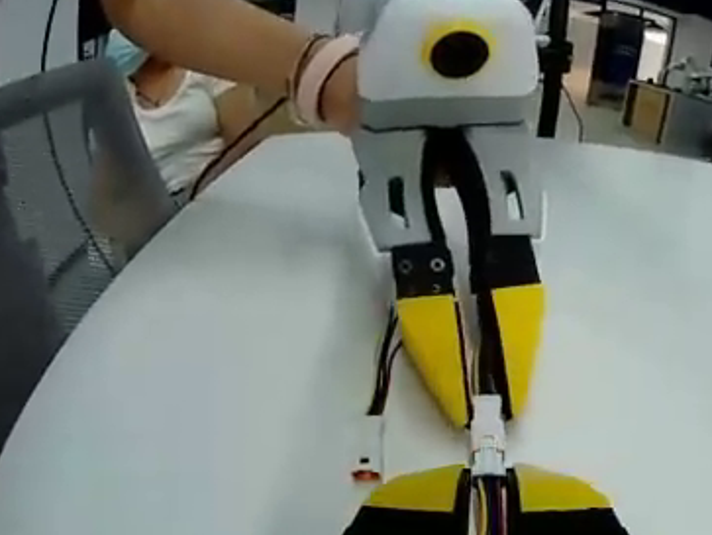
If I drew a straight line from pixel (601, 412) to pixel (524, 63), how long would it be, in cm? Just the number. 14.9
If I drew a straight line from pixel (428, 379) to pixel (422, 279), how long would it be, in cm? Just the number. 3.8
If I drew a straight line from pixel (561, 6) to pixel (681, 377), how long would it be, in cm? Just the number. 64.3
